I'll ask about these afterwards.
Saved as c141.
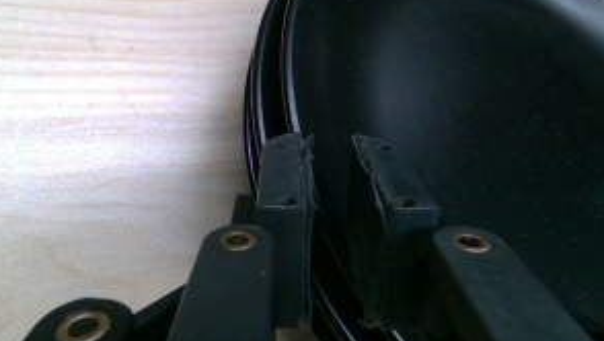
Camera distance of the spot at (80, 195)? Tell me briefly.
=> Around 13.3 centimetres.
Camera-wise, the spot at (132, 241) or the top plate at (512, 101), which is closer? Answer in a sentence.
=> The spot at (132, 241) is closest.
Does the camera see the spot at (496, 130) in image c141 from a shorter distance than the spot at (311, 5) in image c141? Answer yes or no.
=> no
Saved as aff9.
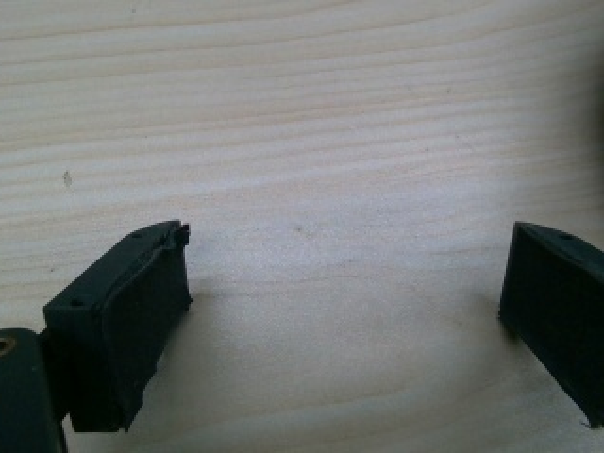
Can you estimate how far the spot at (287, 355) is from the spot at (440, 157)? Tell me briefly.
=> Roughly 7.4 centimetres.
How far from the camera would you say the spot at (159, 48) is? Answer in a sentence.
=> The depth is 15.1 centimetres.
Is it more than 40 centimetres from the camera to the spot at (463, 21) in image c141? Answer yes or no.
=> no
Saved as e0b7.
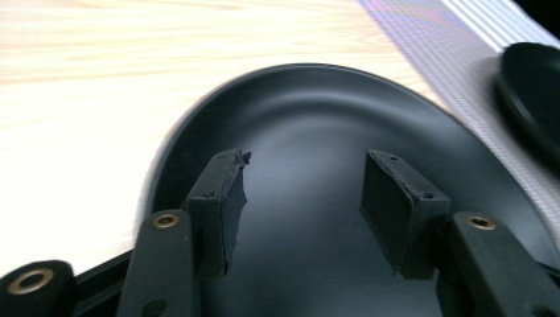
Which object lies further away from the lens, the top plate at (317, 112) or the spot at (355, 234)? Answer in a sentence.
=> It's the top plate at (317, 112).
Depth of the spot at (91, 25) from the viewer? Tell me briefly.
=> Estimated at 22.1 centimetres.
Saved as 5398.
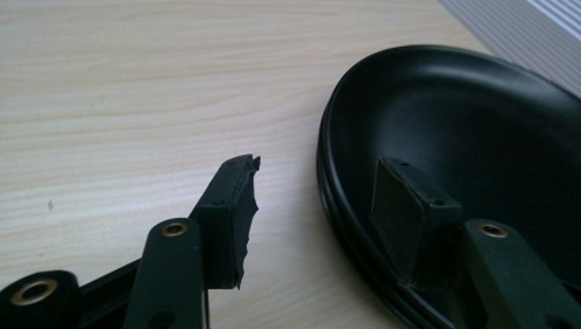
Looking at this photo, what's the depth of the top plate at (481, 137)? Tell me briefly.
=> Around 21.6 centimetres.
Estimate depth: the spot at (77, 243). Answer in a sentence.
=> The depth is 16.0 centimetres.
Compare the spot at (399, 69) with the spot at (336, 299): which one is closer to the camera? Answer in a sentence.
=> The closer one is the spot at (336, 299).
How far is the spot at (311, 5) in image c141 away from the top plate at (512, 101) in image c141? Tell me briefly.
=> 10.2 centimetres
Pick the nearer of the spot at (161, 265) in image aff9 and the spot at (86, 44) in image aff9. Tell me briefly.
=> The spot at (161, 265) in image aff9.
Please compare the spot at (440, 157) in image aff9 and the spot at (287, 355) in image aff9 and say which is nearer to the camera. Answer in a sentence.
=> It looks like the spot at (287, 355) in image aff9 is nearer.
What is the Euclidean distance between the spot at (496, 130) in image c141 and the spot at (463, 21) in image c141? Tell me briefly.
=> Looks like 5.2 centimetres.
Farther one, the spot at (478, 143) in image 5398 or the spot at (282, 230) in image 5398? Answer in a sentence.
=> I'd go with the spot at (478, 143) in image 5398.
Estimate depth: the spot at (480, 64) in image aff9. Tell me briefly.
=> 14.4 centimetres or so.
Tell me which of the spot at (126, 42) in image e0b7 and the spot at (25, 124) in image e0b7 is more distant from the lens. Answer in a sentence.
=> The spot at (126, 42) in image e0b7 is the more distant one.
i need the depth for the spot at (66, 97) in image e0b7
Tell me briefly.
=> 18.2 centimetres, roughly.
